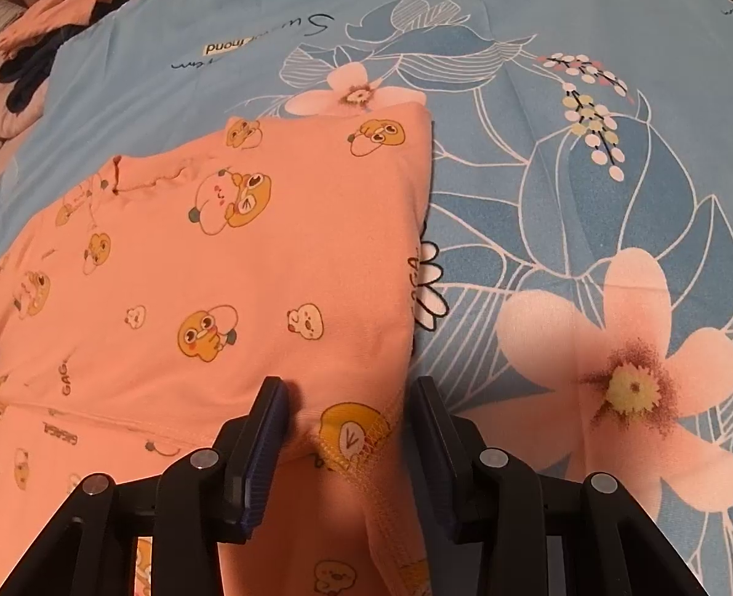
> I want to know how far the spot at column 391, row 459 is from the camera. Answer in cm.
That's 10.1cm.
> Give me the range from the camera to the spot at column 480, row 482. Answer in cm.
Looks like 7.4cm.
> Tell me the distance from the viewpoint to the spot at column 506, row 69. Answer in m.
The spot at column 506, row 69 sits about 0.179m away.
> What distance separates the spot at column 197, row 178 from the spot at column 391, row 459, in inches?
About 7.1in apart.
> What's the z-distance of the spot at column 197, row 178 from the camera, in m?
The spot at column 197, row 178 sits about 0.194m away.
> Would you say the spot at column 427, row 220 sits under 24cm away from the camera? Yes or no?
yes
